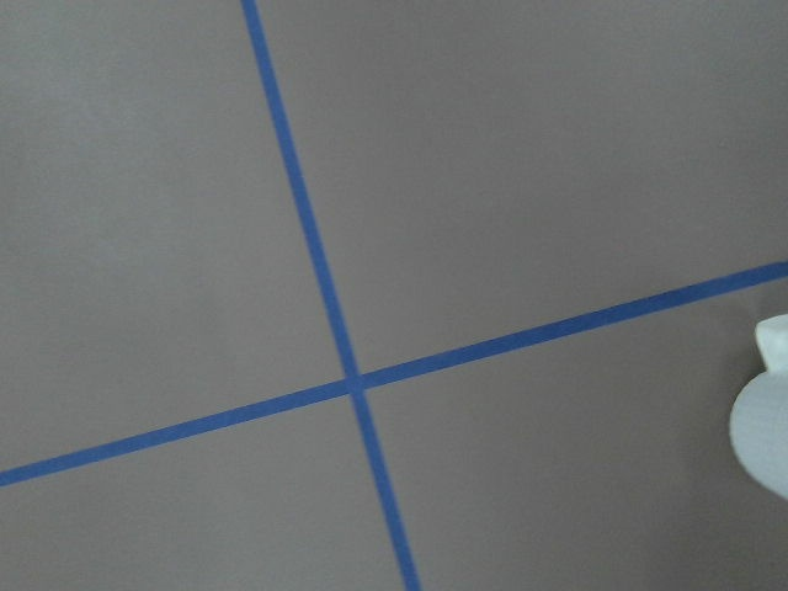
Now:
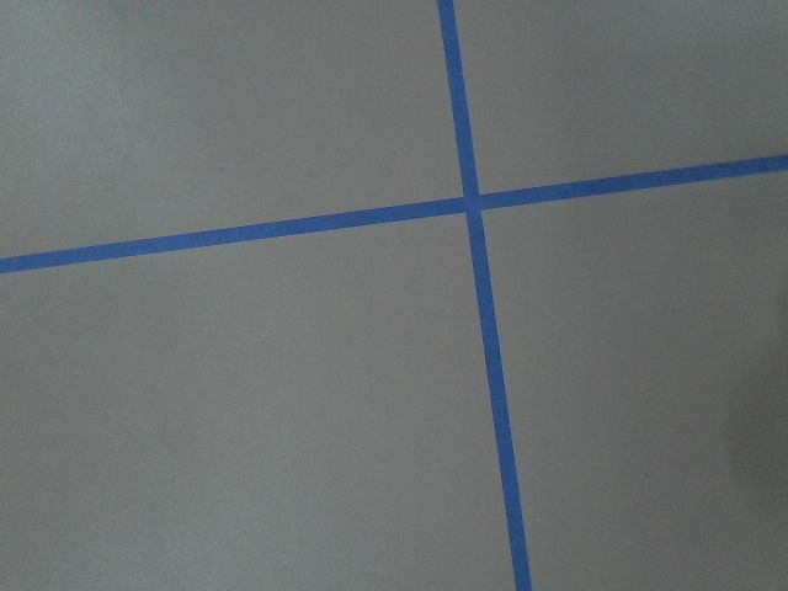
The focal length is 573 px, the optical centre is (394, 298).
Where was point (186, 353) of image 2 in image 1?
[142, 550]
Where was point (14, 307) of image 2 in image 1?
out of view
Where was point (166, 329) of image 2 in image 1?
[122, 528]
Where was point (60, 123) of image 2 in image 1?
[12, 349]
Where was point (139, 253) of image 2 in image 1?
[91, 459]
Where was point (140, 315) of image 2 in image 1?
[99, 518]
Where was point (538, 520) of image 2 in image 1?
out of view
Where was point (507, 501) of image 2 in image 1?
out of view
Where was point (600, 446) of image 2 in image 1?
out of view
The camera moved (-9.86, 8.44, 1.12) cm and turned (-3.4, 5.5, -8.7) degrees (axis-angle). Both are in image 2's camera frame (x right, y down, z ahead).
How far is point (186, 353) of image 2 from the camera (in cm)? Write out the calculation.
Same point in image 1: (142, 550)
Lens distortion: small
With the camera's turn undone = (142, 550) rotated by (3.4, -5.5, 8.7) degrees = (46, 476)
Shift in x = 46 - 186 = -140 px
Pixels from centre = 46 - 394 = -348 px
Depth = (focal length × move right - pixels from centre × move ahead) / shift = (573 × (-9.86) - (-348) × 1.12) / (-140) = (-5649.78 - (-389.76)) / (-140) = -5260.02 / (-140) = 37.6 cm
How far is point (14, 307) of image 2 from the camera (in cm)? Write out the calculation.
Same point in image 1: out of view, so can't triangulate
Estimated depth ≈ 38.0 cm
